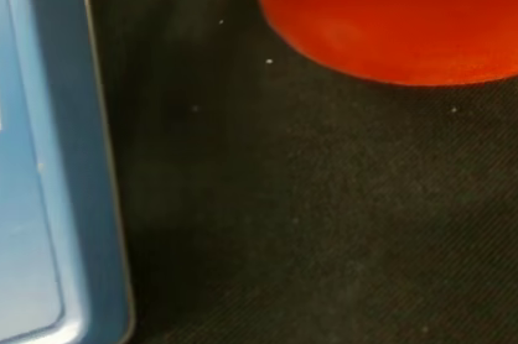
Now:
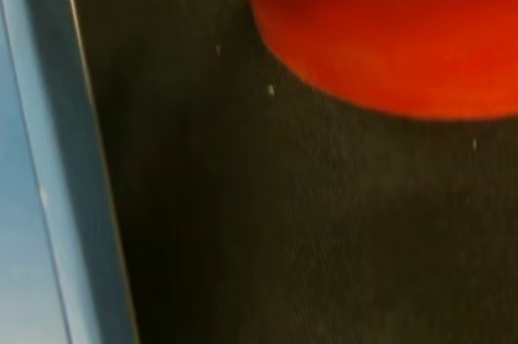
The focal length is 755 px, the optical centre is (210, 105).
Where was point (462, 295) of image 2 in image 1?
[428, 250]
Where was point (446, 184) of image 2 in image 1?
[423, 148]
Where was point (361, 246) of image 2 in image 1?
[340, 206]
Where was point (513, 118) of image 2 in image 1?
[492, 84]
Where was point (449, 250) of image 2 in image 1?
[420, 209]
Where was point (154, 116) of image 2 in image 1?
[164, 88]
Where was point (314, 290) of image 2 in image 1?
[295, 246]
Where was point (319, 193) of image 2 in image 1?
[307, 158]
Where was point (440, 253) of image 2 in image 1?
[412, 212]
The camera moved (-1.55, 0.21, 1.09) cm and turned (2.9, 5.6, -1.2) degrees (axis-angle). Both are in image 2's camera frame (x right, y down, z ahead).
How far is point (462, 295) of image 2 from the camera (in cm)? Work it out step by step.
Same point in image 1: (428, 250)
Lens distortion: small
Without the rotation = (428, 250) rotated by (-2.9, -5.6, 1.2) degrees = (349, 290)
Shift in x = 349 - 462 = -113 px
Pixels from centre = 349 - 210 = 139 px
Depth = (focal length * move right - pixels from centre * move ahead) / shift = (755 * (-1.55) - 139 * 1.09) / (-113) = (-1170.25 - 151.51) / (-113) = -1321.76 / (-113) = 11.7 cm
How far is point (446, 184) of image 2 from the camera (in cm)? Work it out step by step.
Same point in image 1: (423, 148)
Lens distortion: small
Without the rotation = (423, 148) rotated by (-2.9, -5.6, 1.2) degrees = (345, 189)
Shift in x = 345 - 446 = -101 px
Pixels from centre = 345 - 210 = 135 px
Depth = (focal length * move right - pixels from centre * move ahead) / shift = (755 * (-1.55) - 135 * 1.09) / (-101) = (-1170.25 - 147.15) / (-101) = -1317.4 / (-101) = 13.0 cm
